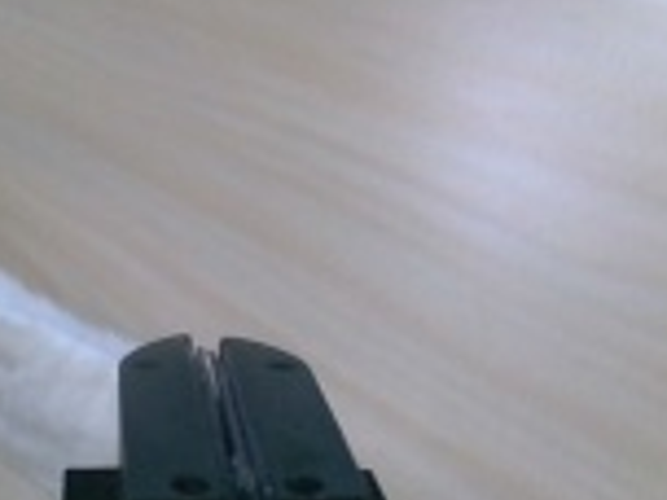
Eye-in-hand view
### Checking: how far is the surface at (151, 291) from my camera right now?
304 mm

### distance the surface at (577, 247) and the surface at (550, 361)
49 mm

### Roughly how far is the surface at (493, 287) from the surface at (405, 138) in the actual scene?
86 mm

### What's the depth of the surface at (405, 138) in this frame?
359 mm

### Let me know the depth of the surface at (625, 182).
326 mm

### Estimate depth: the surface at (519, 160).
340 mm

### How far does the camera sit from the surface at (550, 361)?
267 mm

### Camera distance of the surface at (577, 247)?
303 mm

